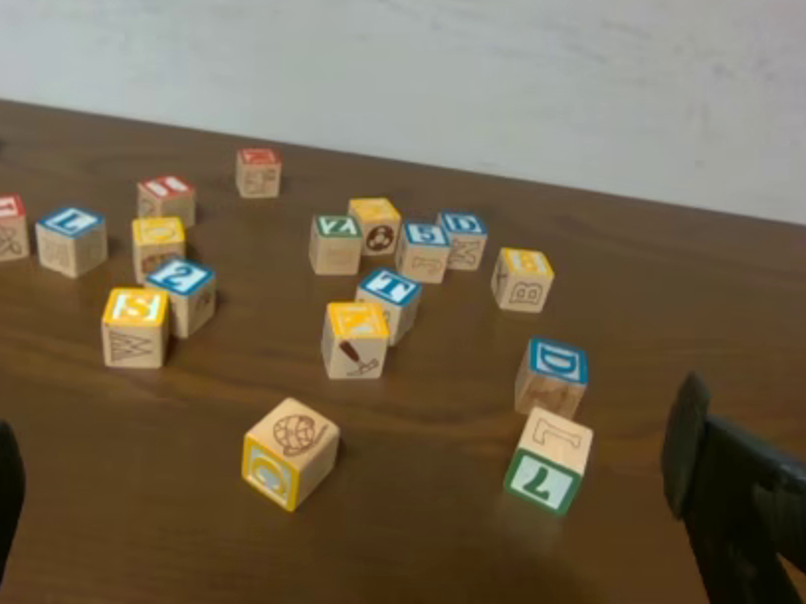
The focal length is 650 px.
Do you know how far the fingertips are from the skewed yellow cube near 292,438?
0.184m

